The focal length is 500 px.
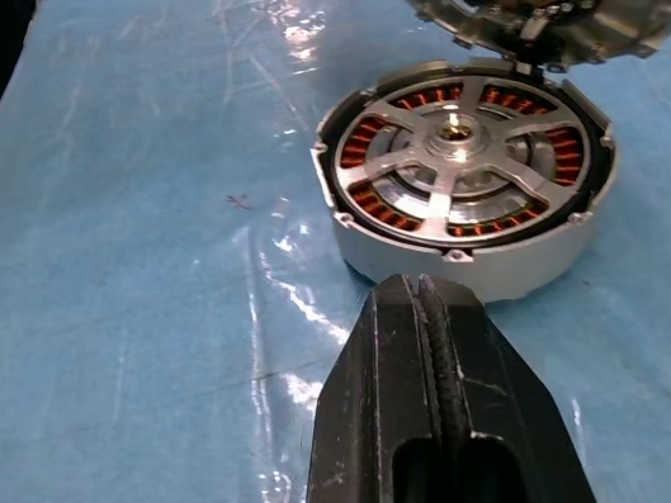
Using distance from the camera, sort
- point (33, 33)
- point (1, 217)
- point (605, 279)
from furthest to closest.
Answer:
point (33, 33) > point (1, 217) > point (605, 279)

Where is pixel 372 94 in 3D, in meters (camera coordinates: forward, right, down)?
(0.176, 0.013, -0.056)

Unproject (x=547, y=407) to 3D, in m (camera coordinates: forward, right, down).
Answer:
(0.065, 0.028, 0.021)

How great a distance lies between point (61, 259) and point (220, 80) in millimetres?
121

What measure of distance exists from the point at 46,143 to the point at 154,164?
0.225ft

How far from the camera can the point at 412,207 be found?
0.480 feet

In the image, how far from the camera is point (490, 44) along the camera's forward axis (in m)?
0.18

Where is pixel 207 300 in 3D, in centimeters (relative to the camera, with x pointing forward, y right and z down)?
(17.5, -4.4, 1.7)

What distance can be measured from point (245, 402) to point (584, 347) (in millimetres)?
100

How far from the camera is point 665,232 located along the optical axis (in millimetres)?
161

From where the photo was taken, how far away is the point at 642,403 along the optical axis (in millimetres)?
130

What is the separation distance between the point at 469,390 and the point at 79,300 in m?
0.16

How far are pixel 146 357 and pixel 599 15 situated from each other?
17.3 centimetres

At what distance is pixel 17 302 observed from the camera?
0.617 ft

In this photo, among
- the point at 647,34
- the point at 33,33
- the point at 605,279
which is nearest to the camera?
the point at 647,34

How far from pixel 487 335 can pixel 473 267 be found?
6.0cm

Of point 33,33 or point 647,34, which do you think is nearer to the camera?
point 647,34

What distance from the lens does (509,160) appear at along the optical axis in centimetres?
14.8

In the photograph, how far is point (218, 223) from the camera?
195 mm

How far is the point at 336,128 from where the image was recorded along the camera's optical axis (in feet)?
0.56

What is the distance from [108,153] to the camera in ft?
0.78

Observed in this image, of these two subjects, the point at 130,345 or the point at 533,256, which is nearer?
the point at 533,256

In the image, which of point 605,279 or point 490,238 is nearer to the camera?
point 490,238
